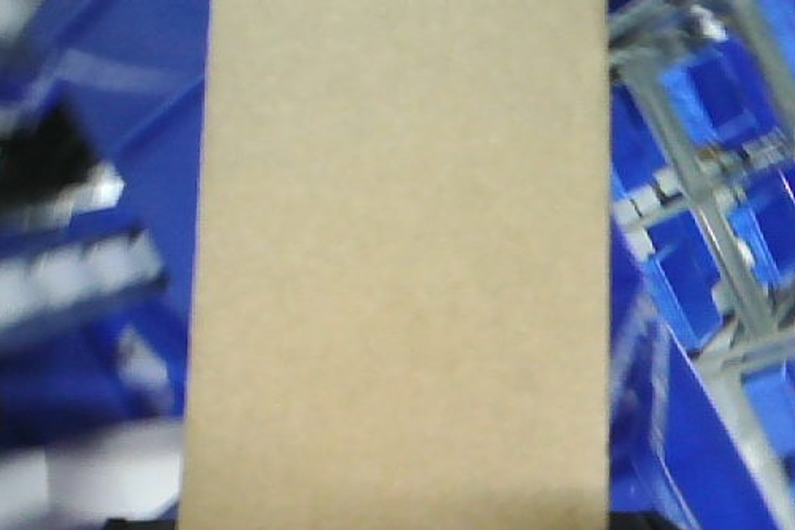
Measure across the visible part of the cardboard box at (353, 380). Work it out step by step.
Actual size ~ 5.0 cm
Edges: (191, 380), (608, 380)
Apparent size = 608 - 191 = 417 px
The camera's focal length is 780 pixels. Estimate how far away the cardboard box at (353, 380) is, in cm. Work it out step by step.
Distance = focal length * actual size / apparent size = 780 * 5.0 / 417 = 9.4 cm
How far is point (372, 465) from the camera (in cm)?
8.8
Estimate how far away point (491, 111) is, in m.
0.10
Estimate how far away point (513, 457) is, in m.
0.09
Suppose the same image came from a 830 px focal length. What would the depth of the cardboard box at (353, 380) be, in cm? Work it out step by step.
Distance = focal length * actual size / apparent size = 830 * 5.0 / 417 = 10.0 cm
